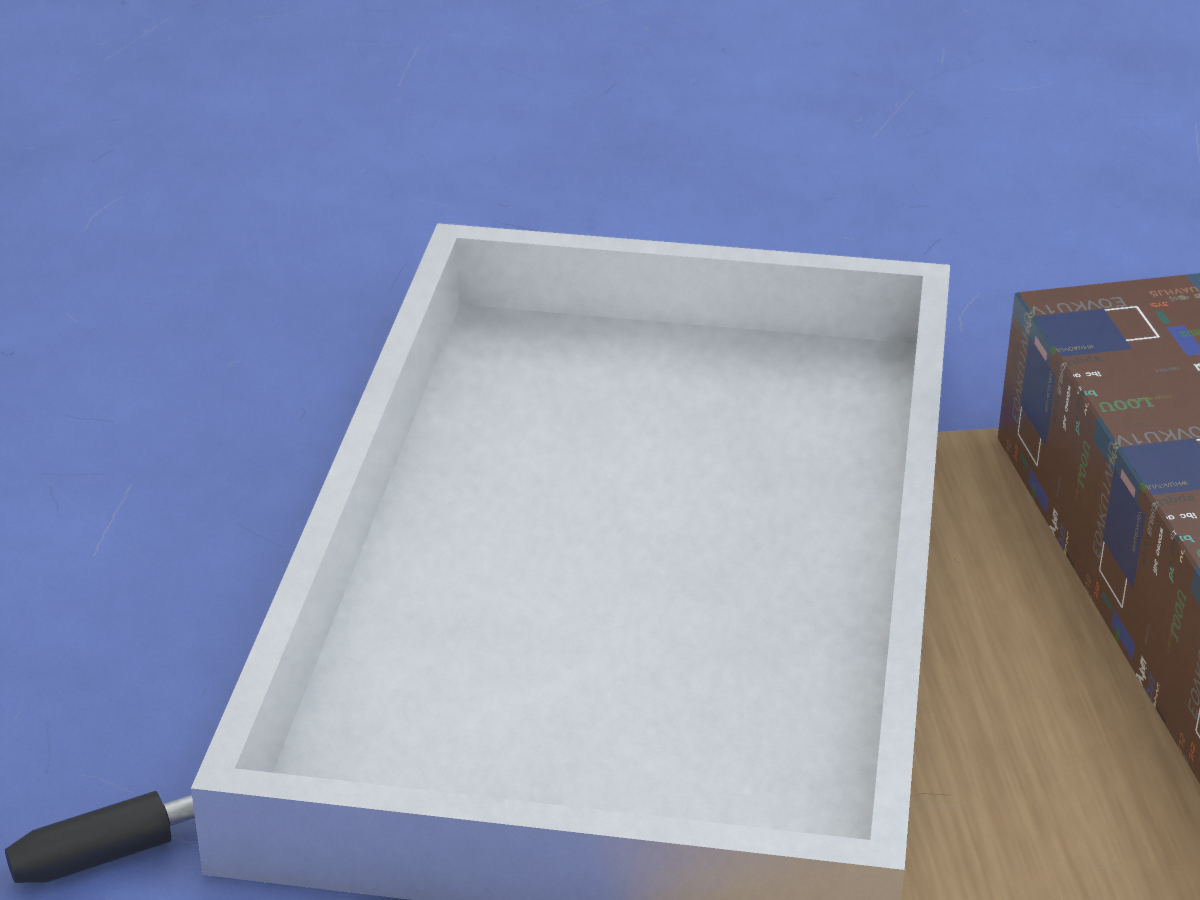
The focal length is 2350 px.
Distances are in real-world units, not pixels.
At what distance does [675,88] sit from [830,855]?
1.395 ft

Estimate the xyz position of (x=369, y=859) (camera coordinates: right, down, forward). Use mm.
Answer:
(-52, 92, 528)

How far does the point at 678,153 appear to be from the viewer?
2.717 feet

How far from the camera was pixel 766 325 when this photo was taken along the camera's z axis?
724 mm

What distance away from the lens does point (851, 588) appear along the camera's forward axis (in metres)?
0.621

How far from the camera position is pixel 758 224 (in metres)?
0.787

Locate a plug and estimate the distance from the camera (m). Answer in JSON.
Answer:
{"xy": [96, 837], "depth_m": 0.536}

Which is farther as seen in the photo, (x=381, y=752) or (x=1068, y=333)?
(x=1068, y=333)

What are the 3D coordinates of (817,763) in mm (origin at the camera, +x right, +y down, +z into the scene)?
(52, 76, 566)

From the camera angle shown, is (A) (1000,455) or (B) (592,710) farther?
(A) (1000,455)

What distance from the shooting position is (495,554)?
633 mm

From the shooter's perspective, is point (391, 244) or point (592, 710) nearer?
point (592, 710)

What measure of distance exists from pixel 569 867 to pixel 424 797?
0.117ft

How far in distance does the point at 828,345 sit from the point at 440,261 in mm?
121

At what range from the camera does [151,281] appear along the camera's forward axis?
75.7 cm

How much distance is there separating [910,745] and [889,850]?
0.113ft

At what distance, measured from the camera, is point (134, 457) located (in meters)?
0.677

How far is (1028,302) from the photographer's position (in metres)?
0.648
